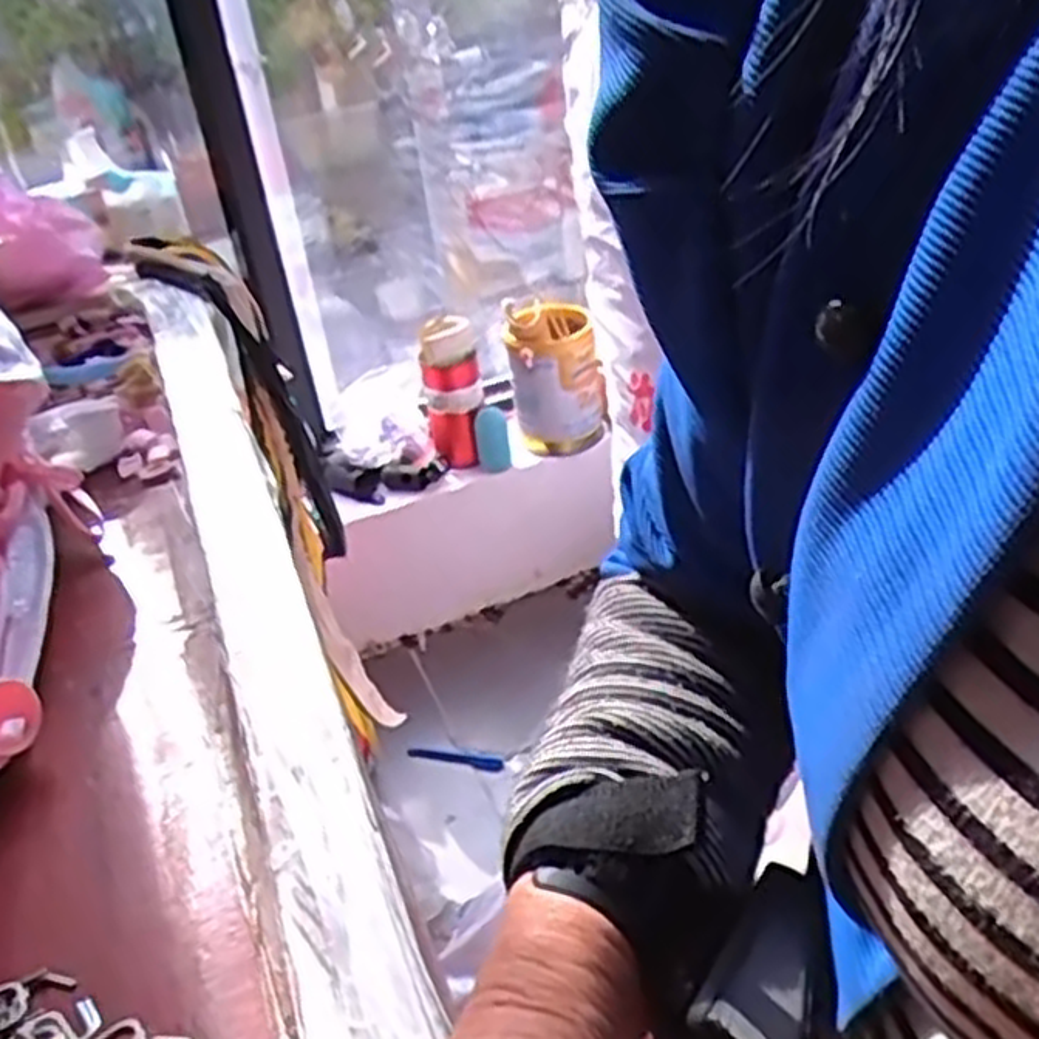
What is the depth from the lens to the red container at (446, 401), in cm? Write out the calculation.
Edges: (442, 316), (464, 468)
True size parallel to the image plane ≈ 21.9 cm
Size in the image = √((464 - 442)² + (468 - 316)²) = 154 px
Focal length ≈ 1060 px
Depth = focal length × true size / size in the image = 1060 × 21.9 / 154 = 150.7 cm
